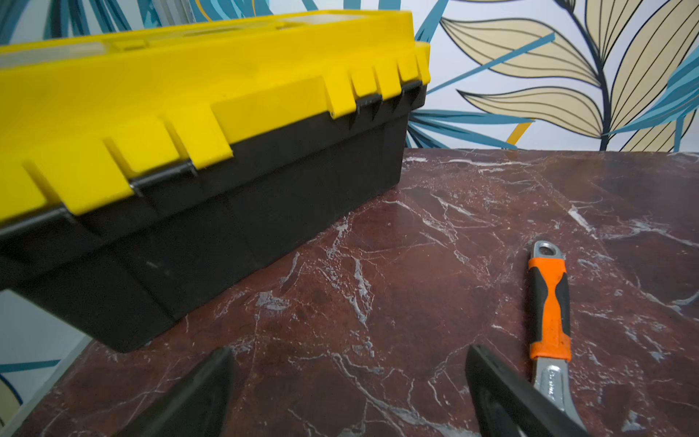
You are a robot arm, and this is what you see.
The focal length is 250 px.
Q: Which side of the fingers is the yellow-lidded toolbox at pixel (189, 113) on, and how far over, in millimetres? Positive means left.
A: 87
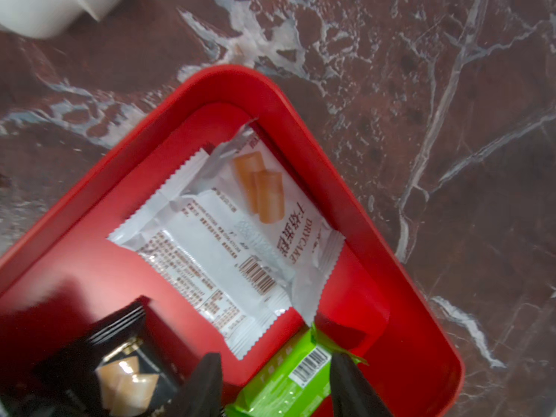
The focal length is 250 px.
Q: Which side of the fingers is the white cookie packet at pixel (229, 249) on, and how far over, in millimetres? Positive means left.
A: 24
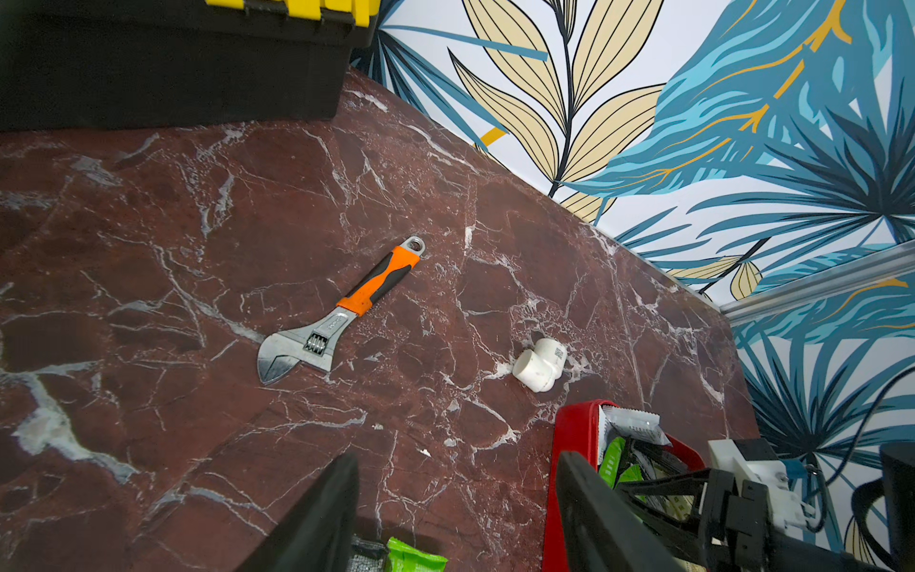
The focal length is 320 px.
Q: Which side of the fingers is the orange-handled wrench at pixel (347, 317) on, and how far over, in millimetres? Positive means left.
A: 100
